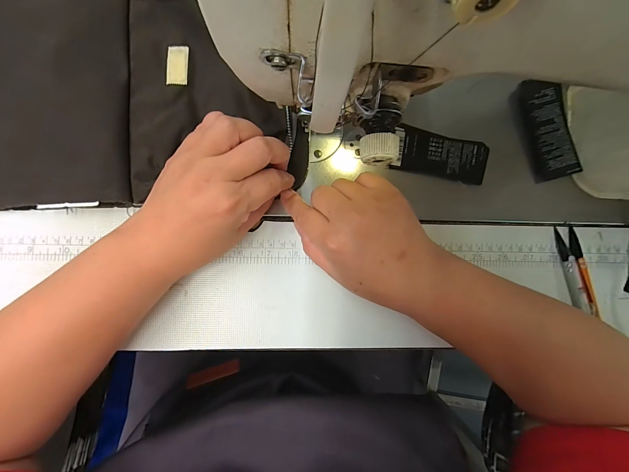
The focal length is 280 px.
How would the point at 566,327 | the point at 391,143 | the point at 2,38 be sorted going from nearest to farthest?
the point at 391,143
the point at 566,327
the point at 2,38

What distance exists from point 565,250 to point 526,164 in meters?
0.091

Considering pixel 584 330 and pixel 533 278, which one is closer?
pixel 584 330

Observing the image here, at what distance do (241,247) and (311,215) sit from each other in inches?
3.15

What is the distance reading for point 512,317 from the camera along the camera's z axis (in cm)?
22.0

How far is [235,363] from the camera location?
397 mm

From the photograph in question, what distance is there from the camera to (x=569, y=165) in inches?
10.74

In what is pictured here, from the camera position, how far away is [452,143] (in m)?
0.274

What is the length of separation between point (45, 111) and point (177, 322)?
21.6 cm

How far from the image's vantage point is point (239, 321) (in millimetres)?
265

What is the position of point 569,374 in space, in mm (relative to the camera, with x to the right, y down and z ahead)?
(194, 106, 217)

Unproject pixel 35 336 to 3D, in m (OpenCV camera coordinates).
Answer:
(-0.188, 0.068, 0.192)

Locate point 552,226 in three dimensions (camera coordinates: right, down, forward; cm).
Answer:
(23.2, -0.9, 27.8)

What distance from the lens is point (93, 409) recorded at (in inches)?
22.71

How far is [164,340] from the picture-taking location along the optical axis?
0.257 meters

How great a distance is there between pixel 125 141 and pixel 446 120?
30.0 centimetres

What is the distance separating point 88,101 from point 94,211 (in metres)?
0.096

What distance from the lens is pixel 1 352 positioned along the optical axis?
0.618ft

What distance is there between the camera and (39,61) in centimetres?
25.0

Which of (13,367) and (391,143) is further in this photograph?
(13,367)

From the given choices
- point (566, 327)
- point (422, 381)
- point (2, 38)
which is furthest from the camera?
point (422, 381)

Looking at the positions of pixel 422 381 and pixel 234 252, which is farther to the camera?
pixel 422 381

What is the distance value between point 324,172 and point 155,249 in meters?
0.157
